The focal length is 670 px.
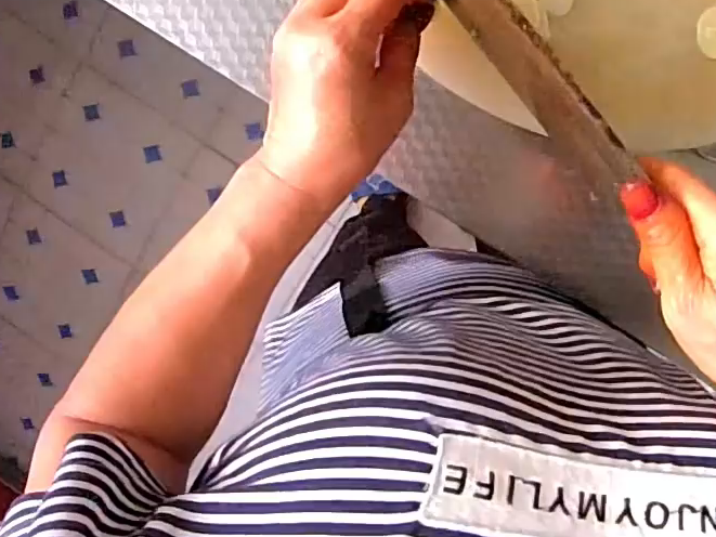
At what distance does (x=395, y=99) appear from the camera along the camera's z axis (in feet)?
1.046

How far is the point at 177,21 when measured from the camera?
0.389 m

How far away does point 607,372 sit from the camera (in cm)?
29.6

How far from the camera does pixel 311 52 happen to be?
0.287 metres

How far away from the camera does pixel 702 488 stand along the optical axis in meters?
0.221

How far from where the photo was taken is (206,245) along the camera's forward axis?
12.72 inches

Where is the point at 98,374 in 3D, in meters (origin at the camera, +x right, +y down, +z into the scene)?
(-0.132, 0.055, 0.317)

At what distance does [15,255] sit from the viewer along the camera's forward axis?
1.381 meters

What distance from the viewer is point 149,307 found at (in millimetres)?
322

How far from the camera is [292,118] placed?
0.310 metres

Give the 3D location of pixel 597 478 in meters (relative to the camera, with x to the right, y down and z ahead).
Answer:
(0.088, 0.081, 0.231)
